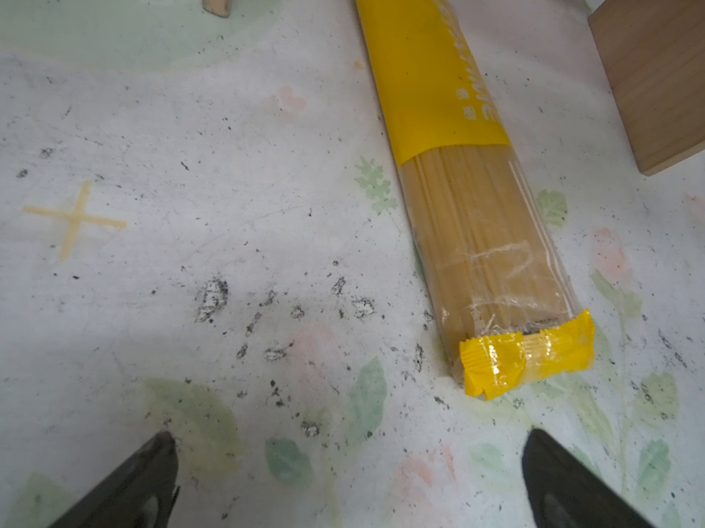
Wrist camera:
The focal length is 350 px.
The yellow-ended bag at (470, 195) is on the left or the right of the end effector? Right, judging by the image.
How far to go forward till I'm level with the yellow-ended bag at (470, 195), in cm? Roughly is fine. Still 12 centimeters.
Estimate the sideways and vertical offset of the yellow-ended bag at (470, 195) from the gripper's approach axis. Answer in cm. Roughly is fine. Move the gripper 7 centimeters to the right and 3 centimeters up.
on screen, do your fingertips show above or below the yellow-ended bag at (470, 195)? In the image, the fingertips are below the yellow-ended bag at (470, 195).
